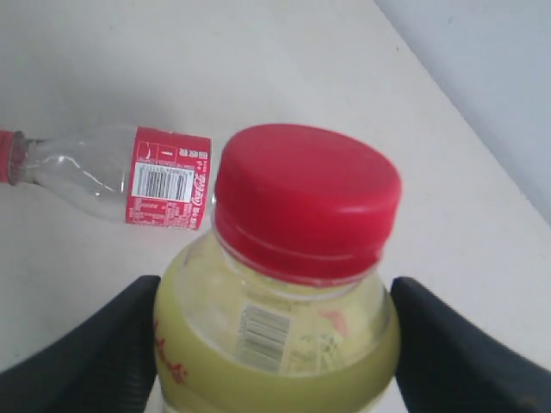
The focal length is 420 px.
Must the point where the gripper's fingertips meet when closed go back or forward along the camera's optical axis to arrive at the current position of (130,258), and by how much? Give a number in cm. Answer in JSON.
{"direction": "forward", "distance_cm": 17.6}

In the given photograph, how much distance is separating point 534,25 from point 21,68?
0.376 m

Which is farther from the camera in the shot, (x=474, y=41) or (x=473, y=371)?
(x=474, y=41)

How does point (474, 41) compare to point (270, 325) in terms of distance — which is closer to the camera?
point (270, 325)

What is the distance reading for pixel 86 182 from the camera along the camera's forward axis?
26.6 centimetres

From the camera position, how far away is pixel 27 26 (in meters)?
0.314

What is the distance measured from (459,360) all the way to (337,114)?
31.4 cm

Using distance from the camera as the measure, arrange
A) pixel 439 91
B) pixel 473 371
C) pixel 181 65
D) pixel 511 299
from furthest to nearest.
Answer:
pixel 439 91 → pixel 511 299 → pixel 181 65 → pixel 473 371

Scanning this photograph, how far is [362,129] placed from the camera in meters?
0.381

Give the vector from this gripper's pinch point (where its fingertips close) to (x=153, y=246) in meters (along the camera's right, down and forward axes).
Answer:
(-0.087, 0.006, 0.182)

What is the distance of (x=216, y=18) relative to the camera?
364 mm

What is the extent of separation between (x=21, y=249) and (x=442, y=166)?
347 millimetres

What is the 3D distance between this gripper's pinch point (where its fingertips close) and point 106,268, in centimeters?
20.6

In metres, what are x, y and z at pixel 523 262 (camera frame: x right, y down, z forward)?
(0.229, 0.067, 0.394)

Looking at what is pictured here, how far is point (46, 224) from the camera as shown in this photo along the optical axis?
0.939ft

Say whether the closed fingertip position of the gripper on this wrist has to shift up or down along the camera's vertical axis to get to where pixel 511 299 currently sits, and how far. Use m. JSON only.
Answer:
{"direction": "down", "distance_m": 0.064}

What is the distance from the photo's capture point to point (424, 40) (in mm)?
401

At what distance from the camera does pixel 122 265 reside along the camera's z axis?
11.56 inches

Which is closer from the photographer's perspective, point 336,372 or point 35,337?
point 336,372

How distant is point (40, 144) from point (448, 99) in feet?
1.175

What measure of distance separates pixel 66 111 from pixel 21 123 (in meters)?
0.030

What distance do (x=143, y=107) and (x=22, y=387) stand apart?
28.2 cm

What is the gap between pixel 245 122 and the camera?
13.69 inches

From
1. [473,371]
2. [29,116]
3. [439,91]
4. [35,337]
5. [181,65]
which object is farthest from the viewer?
[439,91]

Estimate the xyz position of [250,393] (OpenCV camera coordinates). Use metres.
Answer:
(-0.004, 0.038, 0.079)

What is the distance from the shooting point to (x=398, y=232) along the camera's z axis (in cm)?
36.4

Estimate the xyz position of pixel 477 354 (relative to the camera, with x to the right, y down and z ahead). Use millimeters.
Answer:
(37, 30, 79)
